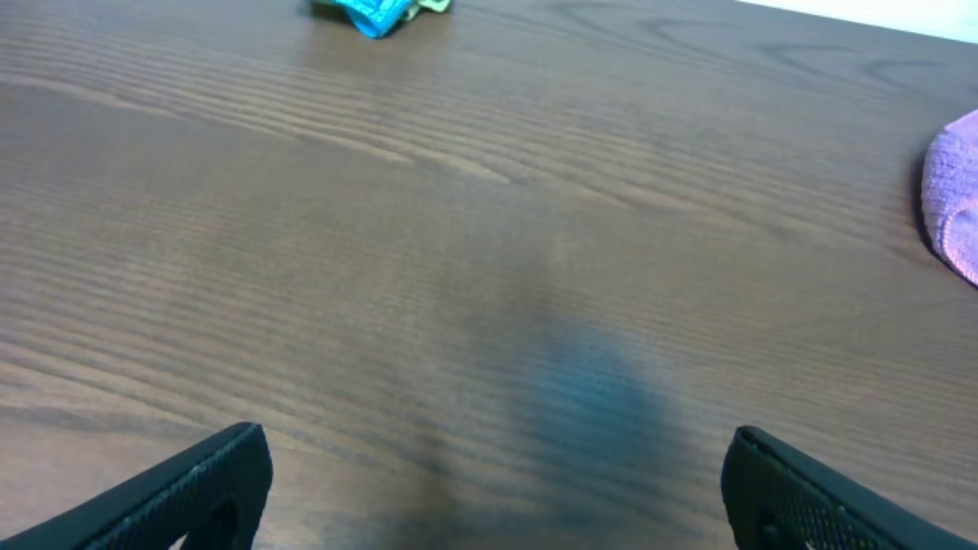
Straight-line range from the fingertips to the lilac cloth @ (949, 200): 40.4cm.
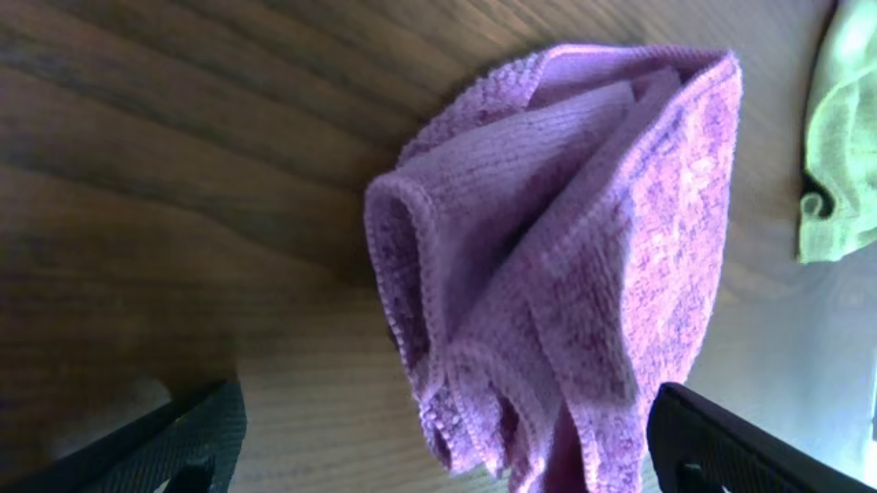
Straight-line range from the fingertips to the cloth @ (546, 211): 5.4cm.
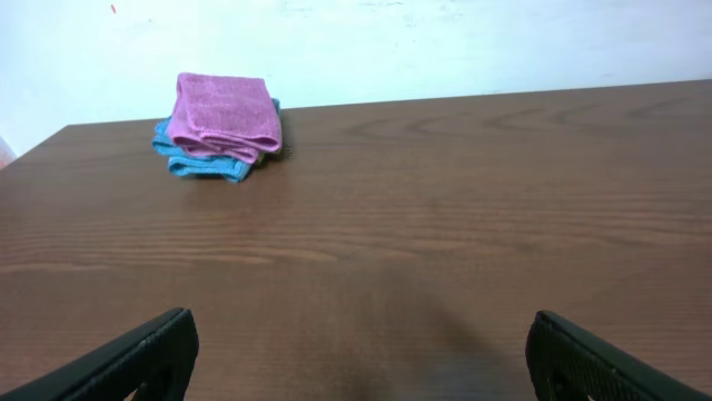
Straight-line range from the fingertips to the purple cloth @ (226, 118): 36.9cm.
